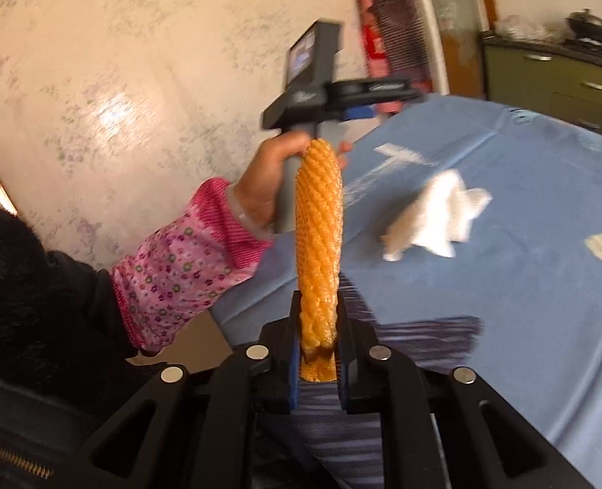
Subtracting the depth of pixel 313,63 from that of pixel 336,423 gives -0.056 metres.
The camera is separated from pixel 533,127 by 0.288 metres.
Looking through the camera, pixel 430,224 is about 0.203 metres away.
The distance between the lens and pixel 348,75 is 0.950 metres.
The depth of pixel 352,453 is 0.135 metres.
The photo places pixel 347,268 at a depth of 0.254 metres.
